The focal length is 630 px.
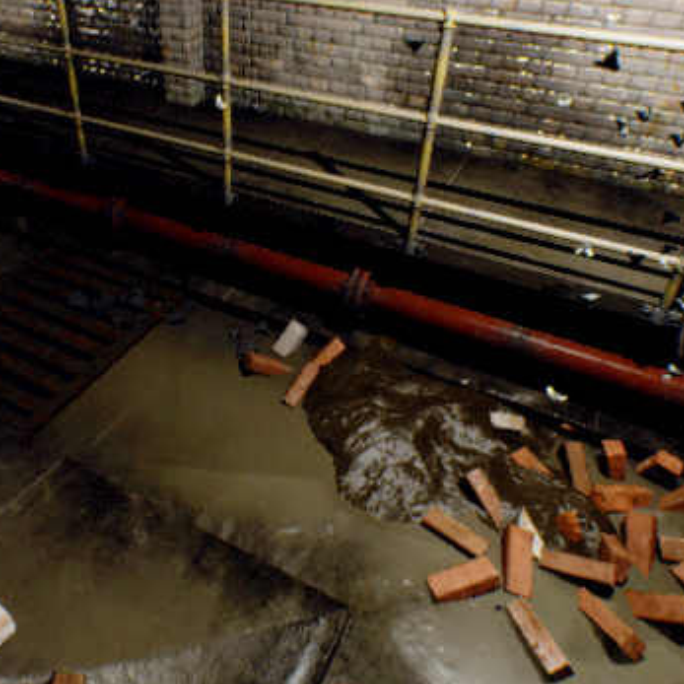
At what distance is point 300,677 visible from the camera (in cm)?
268

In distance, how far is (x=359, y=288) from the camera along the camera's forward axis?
406 centimetres

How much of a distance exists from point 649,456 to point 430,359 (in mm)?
1294

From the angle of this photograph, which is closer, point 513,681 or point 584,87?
point 513,681

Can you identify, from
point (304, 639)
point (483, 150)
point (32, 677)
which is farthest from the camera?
point (483, 150)

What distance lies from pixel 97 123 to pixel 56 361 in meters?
1.68

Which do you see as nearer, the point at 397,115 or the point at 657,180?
the point at 397,115

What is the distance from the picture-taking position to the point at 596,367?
3.81 meters

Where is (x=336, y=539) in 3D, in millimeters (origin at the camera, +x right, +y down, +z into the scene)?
(-57, 975, 3326)

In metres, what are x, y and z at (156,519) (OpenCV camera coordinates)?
(-0.93, 0.87, 3.12)

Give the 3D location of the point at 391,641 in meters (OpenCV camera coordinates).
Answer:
(0.19, 1.30, 2.98)

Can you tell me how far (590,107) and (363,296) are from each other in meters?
1.96

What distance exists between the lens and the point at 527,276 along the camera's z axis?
3.62 meters

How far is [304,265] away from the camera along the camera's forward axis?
14.0 ft

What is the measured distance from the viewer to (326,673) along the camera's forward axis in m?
2.83

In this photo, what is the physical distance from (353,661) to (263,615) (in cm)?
43

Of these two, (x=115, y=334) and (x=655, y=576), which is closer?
(x=655, y=576)

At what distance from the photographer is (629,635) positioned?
3.01m

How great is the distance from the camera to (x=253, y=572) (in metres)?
2.99

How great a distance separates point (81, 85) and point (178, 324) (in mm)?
2757

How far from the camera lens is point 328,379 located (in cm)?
410

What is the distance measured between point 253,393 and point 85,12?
3.95 m

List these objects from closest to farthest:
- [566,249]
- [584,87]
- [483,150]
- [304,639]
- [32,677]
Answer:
[32,677]
[304,639]
[566,249]
[584,87]
[483,150]
